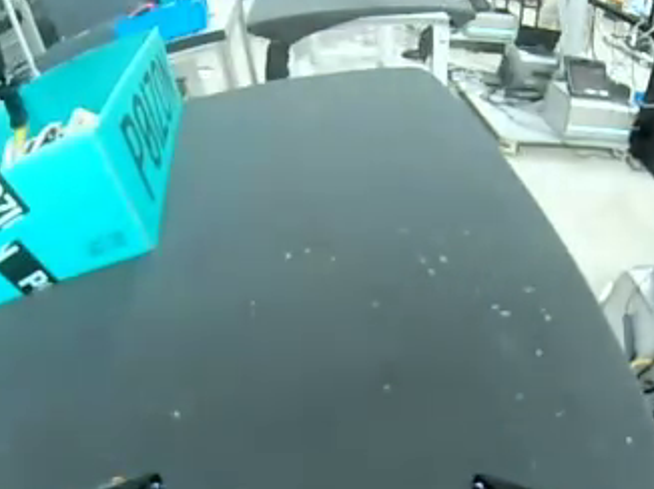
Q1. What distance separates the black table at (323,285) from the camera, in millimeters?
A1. 366 millimeters

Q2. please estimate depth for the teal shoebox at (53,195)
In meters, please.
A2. 0.342 meters

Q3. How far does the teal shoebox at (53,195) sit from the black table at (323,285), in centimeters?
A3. 27.1 centimeters

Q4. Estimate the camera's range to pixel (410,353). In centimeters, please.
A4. 31.0 centimeters

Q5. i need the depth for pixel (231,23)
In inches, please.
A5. 51.4 inches

